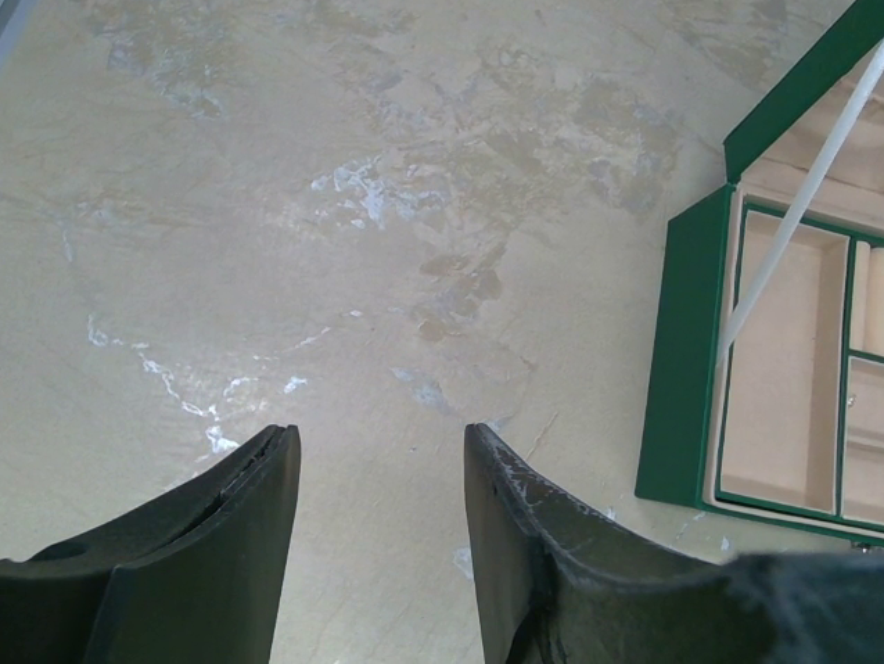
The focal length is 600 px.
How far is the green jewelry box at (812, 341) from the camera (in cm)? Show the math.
Actual span ≈ 22.6 cm
Opposite edges: (812, 47), (812, 530)
Span in pixels = 530 - 47 = 483 px
Depth = focal length × actual span / span in pixels = 600 × 22.6 / 483 = 28.1 cm
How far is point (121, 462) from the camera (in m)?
0.31
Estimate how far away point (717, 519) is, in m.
0.34
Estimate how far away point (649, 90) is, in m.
0.38
